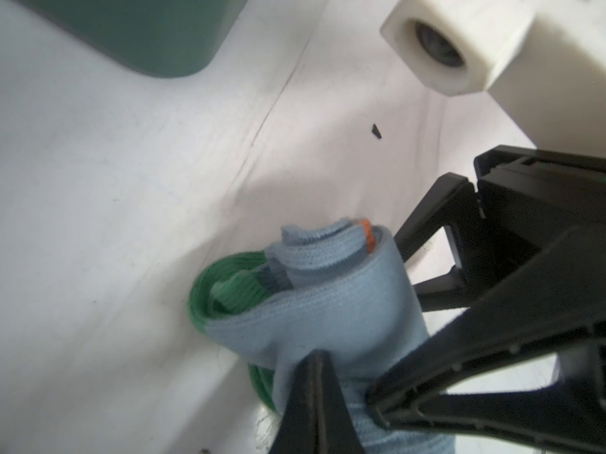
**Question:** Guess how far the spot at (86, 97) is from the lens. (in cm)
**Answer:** 9.6 cm.

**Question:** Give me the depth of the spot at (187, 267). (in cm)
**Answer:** Maybe 10.2 cm.

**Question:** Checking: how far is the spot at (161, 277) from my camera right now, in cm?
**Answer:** Close to 9.8 cm.

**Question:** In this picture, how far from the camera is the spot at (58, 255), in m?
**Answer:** Approximately 0.085 m.

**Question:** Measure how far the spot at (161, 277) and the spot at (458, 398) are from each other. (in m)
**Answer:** It's about 0.110 m.

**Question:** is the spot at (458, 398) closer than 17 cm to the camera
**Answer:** Yes.

